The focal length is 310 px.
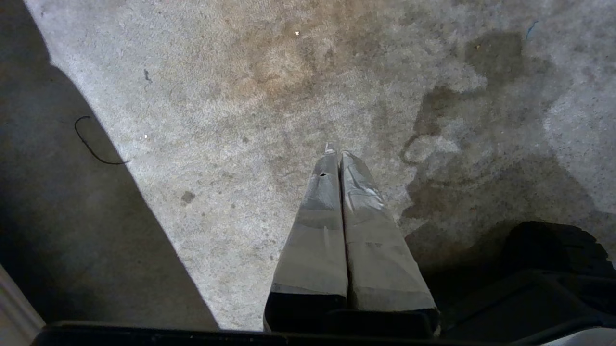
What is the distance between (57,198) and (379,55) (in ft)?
1.845

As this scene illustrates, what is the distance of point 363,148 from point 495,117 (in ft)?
0.616

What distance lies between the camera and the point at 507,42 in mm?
404

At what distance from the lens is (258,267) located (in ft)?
1.734

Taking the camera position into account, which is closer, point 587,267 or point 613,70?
point 587,267

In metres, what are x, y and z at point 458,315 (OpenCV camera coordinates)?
(0.162, 0.148, 0.331)

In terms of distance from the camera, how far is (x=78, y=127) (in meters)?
0.475

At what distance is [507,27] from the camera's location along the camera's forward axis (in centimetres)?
39.8

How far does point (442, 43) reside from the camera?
40.9 cm

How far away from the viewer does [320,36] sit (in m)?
0.416

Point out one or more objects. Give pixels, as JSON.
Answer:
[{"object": "thin wire", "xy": [91, 151]}]

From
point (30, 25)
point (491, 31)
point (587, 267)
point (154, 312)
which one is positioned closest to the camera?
point (587, 267)

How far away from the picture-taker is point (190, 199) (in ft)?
1.635

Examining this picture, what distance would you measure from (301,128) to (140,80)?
243mm

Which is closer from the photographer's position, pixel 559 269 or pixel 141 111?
pixel 559 269

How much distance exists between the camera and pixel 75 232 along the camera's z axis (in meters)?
0.535

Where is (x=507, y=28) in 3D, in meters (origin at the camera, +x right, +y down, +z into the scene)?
(0.259, -0.194, 0.398)

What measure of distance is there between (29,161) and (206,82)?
32.8 centimetres
